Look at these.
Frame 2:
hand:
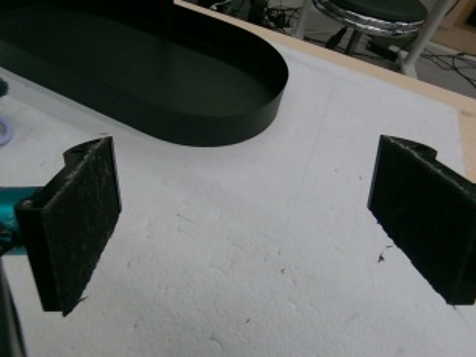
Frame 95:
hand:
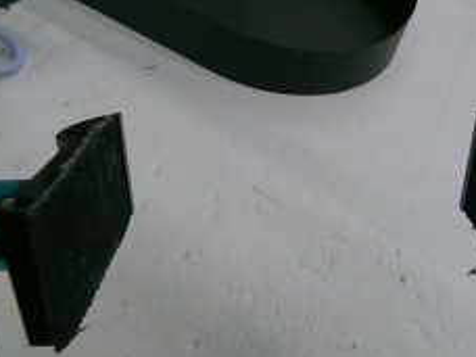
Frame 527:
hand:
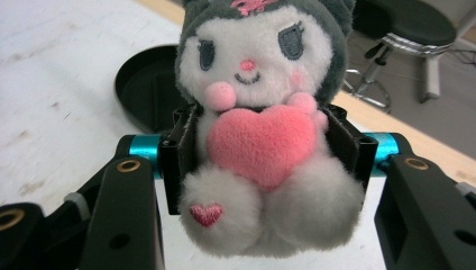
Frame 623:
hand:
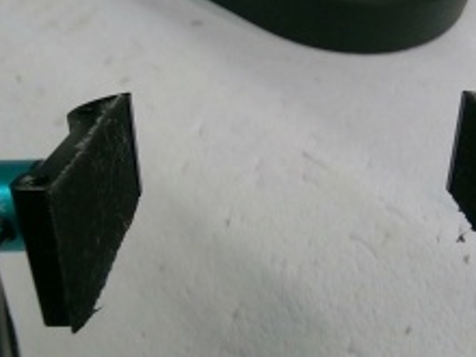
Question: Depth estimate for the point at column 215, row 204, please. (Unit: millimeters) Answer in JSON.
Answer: {"value_mm": 175}

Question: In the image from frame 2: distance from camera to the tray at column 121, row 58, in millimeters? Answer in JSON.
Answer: {"value_mm": 315}

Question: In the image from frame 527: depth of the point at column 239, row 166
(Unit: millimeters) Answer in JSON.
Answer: {"value_mm": 79}

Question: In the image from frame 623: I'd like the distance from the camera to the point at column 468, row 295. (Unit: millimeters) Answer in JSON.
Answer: {"value_mm": 161}

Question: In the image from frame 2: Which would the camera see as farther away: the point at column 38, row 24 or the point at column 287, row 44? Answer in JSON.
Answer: {"value": "point at column 287, row 44"}

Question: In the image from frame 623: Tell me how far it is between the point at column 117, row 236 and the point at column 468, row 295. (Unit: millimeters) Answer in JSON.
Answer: {"value_mm": 124}

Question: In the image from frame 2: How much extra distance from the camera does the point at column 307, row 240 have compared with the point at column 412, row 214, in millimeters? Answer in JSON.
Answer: {"value_mm": 122}

